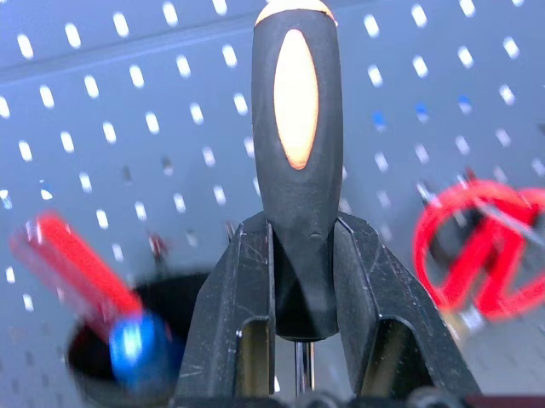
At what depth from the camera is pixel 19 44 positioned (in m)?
0.161

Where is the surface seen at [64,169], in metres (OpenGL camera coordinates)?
(-0.112, 0.019, -0.182)

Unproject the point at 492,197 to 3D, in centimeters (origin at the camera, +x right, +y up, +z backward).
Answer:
(12.2, 0.4, -18.4)

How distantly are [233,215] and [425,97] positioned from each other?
0.121 metres

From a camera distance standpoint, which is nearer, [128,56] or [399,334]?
[399,334]

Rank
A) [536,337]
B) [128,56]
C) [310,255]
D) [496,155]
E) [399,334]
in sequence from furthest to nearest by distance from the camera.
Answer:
[536,337] > [496,155] > [128,56] > [310,255] > [399,334]

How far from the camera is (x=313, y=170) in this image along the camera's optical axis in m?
0.082

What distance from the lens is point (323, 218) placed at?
0.276ft

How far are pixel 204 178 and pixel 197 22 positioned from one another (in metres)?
0.078

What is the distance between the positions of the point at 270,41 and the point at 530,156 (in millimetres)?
180

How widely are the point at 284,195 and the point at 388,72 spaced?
122 mm

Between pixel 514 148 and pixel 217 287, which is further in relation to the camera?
pixel 514 148

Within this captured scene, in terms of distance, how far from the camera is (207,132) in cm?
17.7

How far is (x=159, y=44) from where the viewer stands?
163 mm

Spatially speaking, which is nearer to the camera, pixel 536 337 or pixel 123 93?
pixel 123 93

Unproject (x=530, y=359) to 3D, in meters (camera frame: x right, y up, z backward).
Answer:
(0.194, -0.116, -0.248)

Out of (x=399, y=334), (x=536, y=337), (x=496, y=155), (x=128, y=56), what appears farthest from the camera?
(x=536, y=337)

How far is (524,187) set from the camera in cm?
19.0

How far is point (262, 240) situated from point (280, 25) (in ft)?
0.173

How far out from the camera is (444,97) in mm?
175

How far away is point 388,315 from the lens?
0.061m

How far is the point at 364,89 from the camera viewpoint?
0.172m

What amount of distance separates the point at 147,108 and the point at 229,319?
14.3 cm
